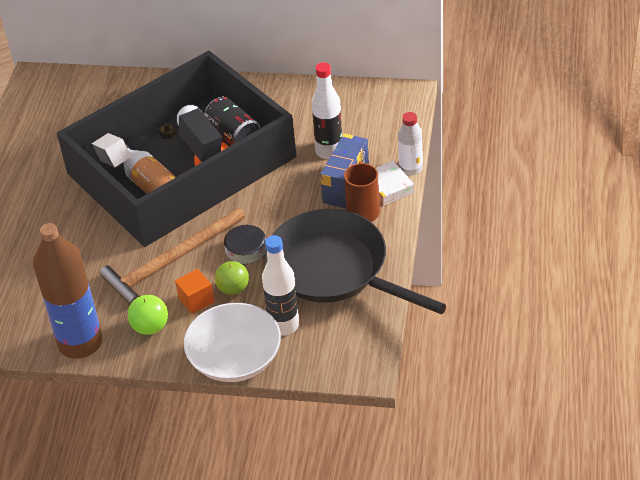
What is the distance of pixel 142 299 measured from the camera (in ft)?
8.962

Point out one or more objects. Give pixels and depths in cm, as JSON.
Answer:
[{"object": "block", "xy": [199, 134], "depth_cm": 293.8}, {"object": "bottle", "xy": [410, 145], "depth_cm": 296.4}]

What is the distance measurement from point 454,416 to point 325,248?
2.500 feet

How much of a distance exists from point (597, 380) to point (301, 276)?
1012 mm

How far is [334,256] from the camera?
2870 mm

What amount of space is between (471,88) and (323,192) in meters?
1.445

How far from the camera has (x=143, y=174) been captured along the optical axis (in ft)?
9.792

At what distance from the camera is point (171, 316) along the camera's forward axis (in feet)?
9.154

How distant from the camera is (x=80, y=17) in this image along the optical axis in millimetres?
3252

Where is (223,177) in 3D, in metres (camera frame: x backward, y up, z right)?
(-2.966, 0.130, -0.201)

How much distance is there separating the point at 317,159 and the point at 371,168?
21.0cm

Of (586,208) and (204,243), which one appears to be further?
(586,208)

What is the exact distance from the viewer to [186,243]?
9.486ft

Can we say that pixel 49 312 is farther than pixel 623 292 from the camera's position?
No

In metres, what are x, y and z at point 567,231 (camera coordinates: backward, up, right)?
(-3.850, 0.023, 0.669)

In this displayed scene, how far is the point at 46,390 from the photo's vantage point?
357.9cm

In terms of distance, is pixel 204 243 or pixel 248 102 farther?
pixel 248 102

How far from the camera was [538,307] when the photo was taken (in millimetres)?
3670
